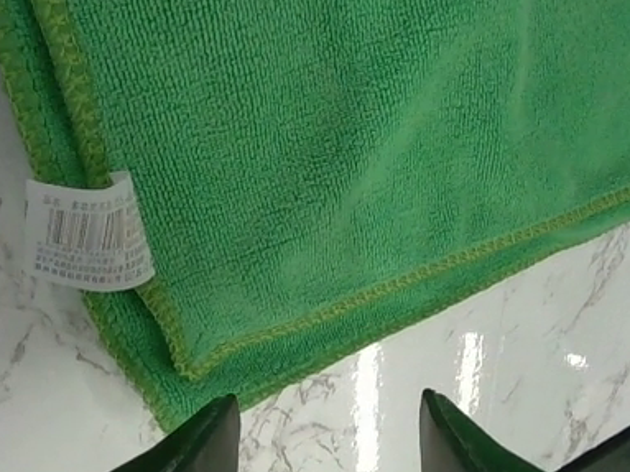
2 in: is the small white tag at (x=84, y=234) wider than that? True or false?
false
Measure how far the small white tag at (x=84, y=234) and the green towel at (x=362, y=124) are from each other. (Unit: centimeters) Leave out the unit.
7.4
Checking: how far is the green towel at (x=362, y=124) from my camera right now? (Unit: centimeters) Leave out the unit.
16.1
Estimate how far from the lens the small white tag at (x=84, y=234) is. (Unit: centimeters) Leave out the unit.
12.7
